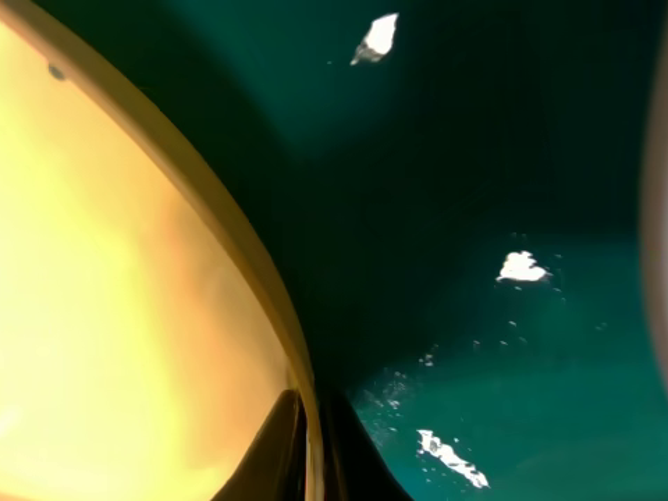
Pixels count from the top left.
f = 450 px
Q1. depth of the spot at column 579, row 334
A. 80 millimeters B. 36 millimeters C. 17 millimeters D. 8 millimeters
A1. A

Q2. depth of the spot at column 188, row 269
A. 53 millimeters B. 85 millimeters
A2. B

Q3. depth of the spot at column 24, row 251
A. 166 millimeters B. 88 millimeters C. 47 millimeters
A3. B

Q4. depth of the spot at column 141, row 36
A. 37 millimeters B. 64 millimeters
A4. B

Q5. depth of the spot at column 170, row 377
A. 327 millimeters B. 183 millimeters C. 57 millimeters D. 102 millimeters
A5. D

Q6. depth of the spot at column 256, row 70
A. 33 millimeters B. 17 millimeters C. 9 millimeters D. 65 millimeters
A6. D

